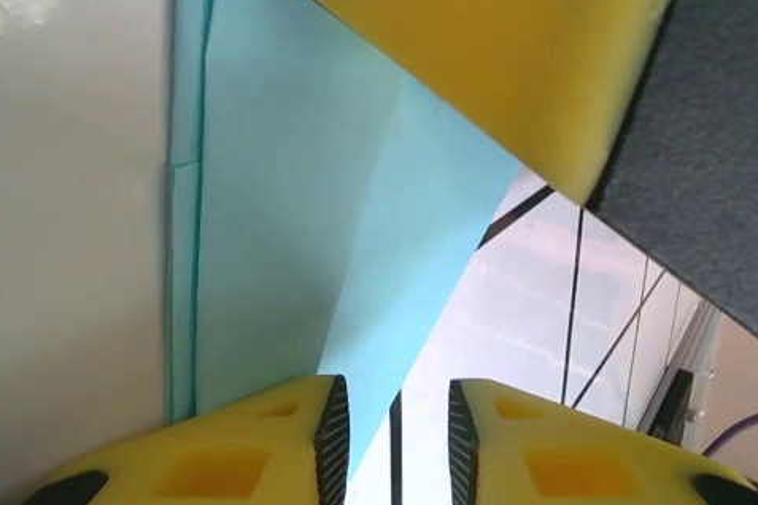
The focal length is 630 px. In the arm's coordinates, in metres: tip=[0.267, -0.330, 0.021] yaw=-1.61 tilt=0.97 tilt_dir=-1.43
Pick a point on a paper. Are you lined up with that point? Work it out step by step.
Paper: pixel (296, 189)
Going straight down, the gripper lands at: (325, 372)
Offset right in the image ≈ -0.005 m
Offset up in the image ≈ 0.033 m
Image right, in the arm's axes = (cos(yaw), sin(yaw)) = (cos(-1.61), sin(-1.61)) = (-0.039, -0.999)
Image up, in the arm's axes = (-sin(yaw), cos(yaw)) = (0.999, -0.039)
Move = offset right * image right + offset up * image up = -0.005 * (-0.039, -0.999) + 0.033 * (0.999, -0.039) = (0.033, 0.004) m
Goal = tip + move = (0.267, -0.330) + (0.033, 0.004) = (0.300, -0.326) m
Length of the move = sqrt(0.033^2 + 0.004^2) = 0.033 m
Lined up (within 0.02 m)? 0.033 >= 0.02, so no
